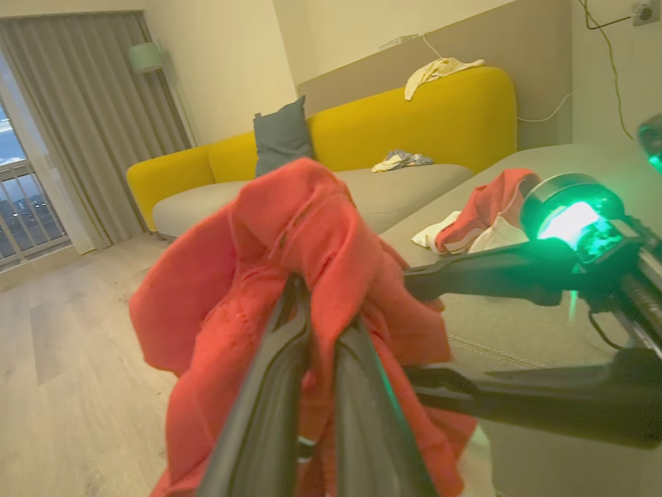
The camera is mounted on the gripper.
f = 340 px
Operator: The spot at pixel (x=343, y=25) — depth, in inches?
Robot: 82.2
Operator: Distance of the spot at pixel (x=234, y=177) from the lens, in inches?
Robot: 102.8
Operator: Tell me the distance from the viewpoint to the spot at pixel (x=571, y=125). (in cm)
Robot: 139.2
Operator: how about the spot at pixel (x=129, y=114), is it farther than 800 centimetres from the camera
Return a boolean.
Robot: false
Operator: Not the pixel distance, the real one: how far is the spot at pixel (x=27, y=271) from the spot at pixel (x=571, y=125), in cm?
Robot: 400.9
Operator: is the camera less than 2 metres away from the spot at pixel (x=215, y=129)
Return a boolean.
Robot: false
